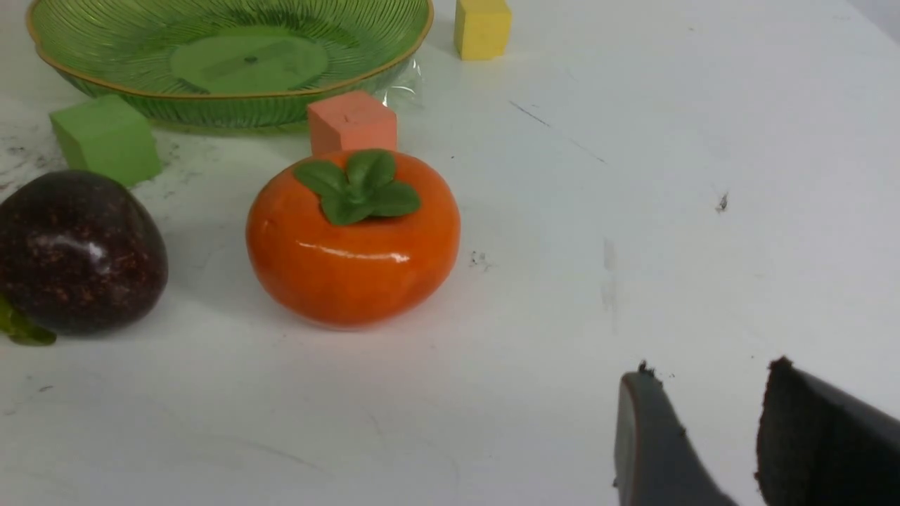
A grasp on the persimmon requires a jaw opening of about 86 mm.
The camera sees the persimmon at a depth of 247 mm.
